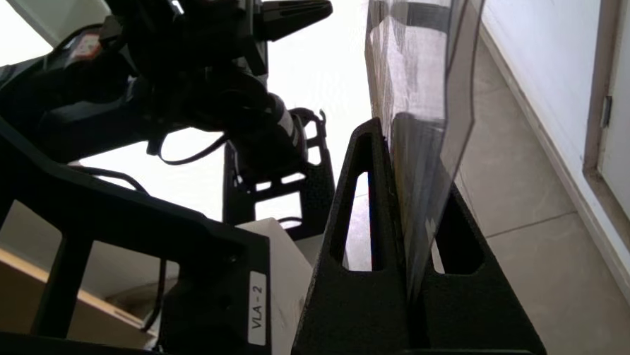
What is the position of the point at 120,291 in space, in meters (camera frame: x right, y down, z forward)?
(-0.674, 0.395, 1.679)

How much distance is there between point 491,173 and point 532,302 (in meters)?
0.449

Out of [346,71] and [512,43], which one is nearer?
[512,43]

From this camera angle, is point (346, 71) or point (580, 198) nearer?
point (580, 198)

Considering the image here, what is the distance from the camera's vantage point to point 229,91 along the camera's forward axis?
0.509m

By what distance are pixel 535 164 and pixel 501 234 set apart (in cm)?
27.9

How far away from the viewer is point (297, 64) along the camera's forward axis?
2111mm

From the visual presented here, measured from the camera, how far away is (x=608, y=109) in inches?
38.49

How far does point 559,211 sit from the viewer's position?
4.428 feet

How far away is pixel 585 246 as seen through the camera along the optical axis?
1.266m

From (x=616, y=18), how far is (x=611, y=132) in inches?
11.99

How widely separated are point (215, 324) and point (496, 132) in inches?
61.11

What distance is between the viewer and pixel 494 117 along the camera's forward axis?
164.2 cm

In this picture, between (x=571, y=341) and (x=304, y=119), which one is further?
(x=571, y=341)

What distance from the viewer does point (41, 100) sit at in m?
0.501

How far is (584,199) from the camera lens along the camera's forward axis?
125.9 cm

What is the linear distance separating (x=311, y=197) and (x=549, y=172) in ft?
3.705

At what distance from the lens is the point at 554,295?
4.050 ft

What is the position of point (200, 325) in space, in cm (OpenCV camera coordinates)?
(-5.8, 7.5, 24.4)

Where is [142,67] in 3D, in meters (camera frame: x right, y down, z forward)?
(-0.180, -0.116, 0.490)

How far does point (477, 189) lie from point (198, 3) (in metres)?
1.268

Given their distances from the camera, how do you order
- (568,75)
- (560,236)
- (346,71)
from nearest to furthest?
(568,75) < (560,236) < (346,71)

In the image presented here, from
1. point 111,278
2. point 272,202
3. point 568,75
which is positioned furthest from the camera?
point 111,278
